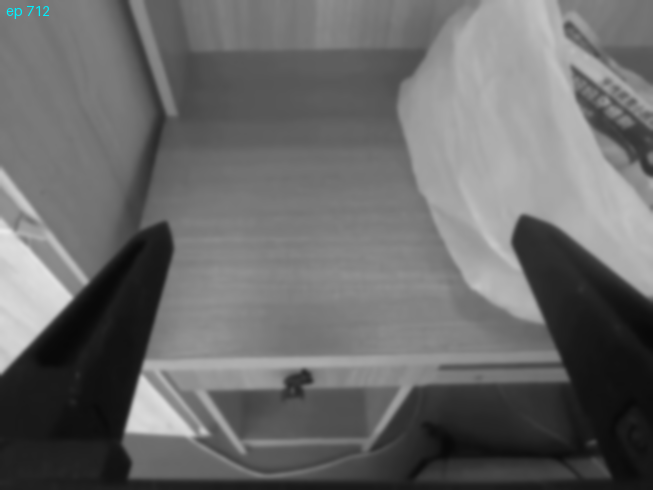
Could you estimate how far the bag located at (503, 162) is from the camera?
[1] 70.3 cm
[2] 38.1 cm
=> 2
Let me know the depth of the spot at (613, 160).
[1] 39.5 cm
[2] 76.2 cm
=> 1
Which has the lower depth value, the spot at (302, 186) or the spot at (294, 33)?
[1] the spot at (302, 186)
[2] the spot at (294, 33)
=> 1
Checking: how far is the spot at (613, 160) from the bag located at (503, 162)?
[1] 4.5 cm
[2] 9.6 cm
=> 2
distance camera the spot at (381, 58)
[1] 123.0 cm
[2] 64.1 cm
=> 2
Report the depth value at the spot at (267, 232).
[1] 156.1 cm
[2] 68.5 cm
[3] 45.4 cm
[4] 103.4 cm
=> 3
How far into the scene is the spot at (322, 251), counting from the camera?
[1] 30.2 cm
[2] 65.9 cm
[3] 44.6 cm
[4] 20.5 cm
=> 3
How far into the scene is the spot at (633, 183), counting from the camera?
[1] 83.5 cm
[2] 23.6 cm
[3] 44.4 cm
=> 3
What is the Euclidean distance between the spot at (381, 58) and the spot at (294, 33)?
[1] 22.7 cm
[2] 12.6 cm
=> 2
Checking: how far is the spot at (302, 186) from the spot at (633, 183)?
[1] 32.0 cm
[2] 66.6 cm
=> 1
